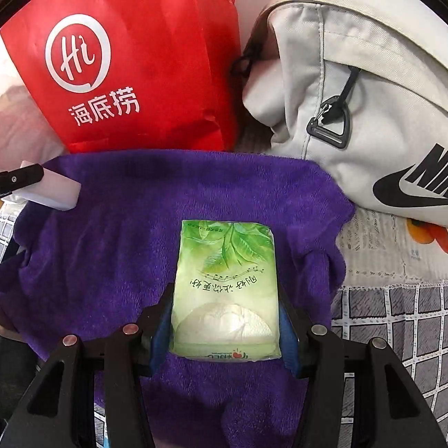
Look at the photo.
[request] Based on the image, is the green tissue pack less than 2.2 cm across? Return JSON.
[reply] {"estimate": false}
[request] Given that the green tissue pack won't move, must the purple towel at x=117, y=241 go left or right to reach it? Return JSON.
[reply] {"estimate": "right"}
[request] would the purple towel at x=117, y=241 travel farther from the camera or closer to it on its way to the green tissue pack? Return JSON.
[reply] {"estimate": "closer"}
